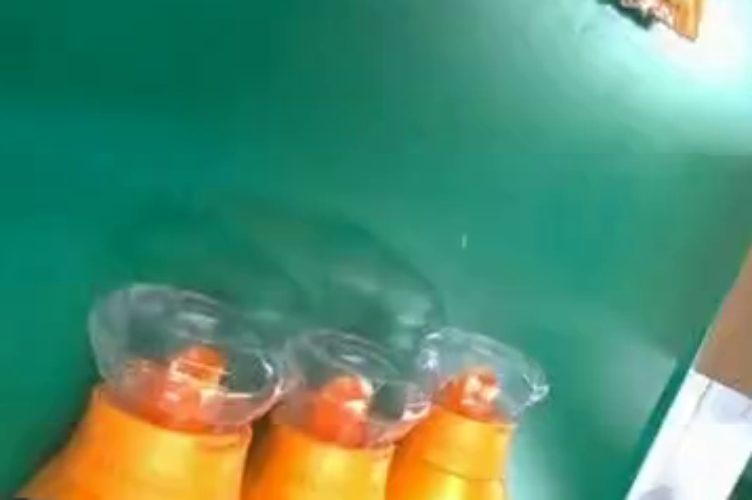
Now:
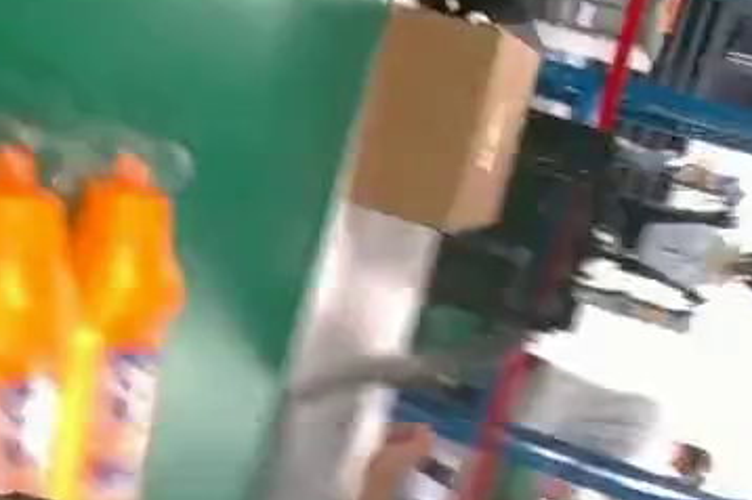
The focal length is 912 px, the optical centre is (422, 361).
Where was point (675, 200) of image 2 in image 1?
out of view
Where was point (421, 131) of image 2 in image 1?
out of view
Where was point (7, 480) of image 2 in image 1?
out of view
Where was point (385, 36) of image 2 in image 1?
out of view
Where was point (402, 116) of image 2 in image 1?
out of view
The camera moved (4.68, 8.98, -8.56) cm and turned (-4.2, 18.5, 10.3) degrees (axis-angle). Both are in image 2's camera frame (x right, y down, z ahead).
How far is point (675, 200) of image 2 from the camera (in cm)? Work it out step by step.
Same point in image 1: out of view, so can't triangulate
Depth by eye ≈ 328.1 cm
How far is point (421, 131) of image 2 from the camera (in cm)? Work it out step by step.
Same point in image 1: out of view, so can't triangulate
Depth by eye ≈ 88.7 cm
